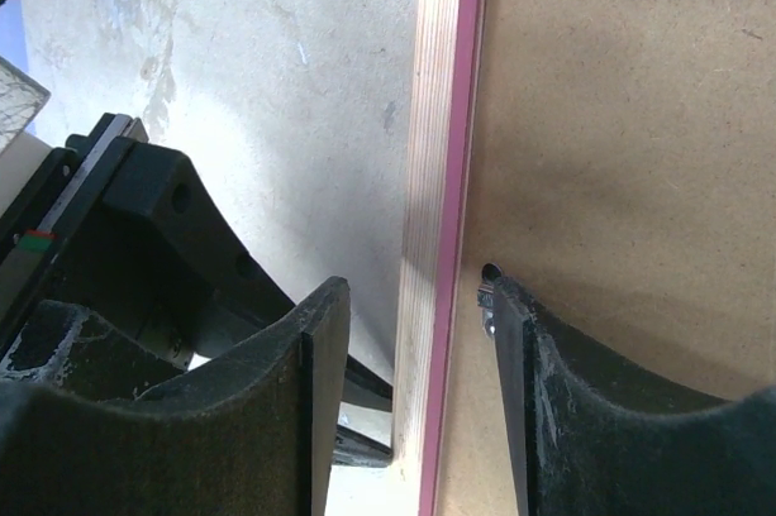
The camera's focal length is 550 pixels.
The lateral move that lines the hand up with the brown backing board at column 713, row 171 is 6.2 centimeters right.
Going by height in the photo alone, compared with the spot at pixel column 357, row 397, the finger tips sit higher.
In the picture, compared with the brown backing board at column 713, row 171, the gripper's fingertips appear lower.
